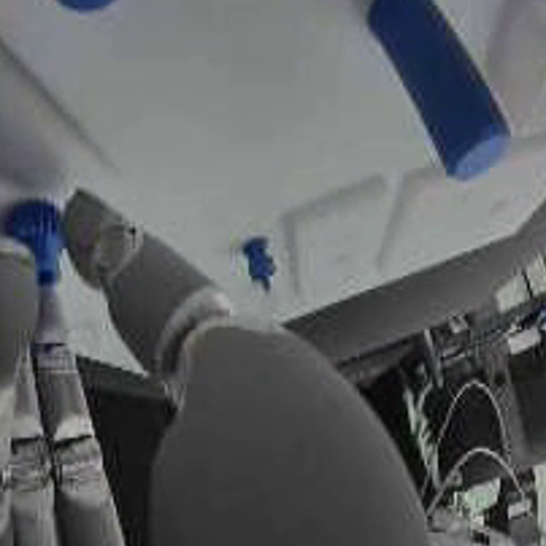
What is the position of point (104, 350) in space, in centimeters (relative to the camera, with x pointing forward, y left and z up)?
(23.5, 11.8, -4.1)

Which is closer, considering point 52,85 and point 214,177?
point 52,85

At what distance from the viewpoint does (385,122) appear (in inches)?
5.57

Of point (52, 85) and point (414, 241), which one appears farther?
point (414, 241)

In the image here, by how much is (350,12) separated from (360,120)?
4.8 cm

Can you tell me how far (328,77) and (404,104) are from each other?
0.134 ft

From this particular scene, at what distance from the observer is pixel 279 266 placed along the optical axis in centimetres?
22.9

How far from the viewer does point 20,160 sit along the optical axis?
0.298ft

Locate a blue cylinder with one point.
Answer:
[436,71]

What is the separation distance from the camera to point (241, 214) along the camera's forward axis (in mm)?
166

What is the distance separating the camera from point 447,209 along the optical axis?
22.7cm

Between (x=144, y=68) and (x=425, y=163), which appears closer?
(x=144, y=68)

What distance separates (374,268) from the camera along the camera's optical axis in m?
0.28

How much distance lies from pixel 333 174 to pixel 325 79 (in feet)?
0.18

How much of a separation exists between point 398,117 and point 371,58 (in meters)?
0.04

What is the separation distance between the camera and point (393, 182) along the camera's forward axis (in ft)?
0.61

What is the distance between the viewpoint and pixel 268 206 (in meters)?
0.17

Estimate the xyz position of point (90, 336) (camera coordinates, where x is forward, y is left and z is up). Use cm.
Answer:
(20.8, 11.4, -3.0)
